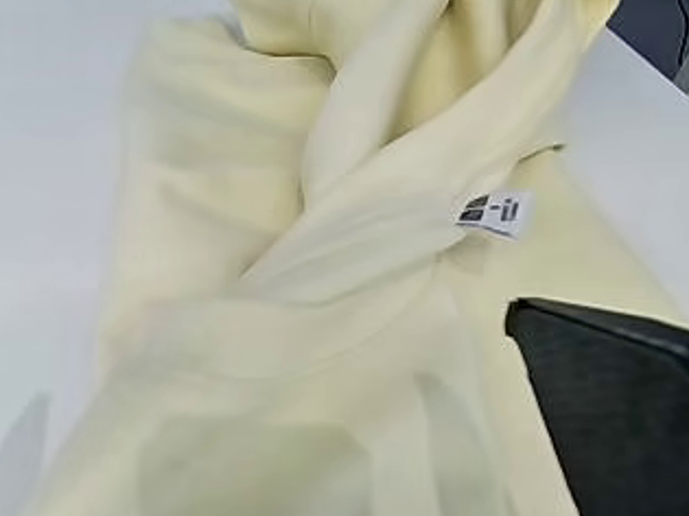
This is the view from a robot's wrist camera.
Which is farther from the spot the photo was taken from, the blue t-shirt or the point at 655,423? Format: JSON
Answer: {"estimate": null}
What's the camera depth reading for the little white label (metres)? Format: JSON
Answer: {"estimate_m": 0.171}
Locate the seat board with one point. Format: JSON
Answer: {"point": null}
